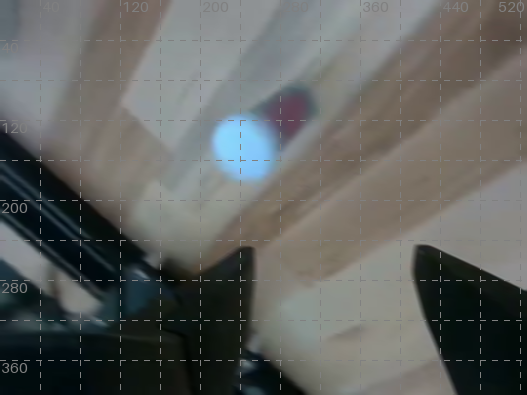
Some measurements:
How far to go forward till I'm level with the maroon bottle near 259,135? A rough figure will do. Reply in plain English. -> About 4 cm.
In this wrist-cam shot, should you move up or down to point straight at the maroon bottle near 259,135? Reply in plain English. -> Go up to aim at the maroon bottle near 259,135.
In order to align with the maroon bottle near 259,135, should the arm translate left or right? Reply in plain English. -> Easy: left.
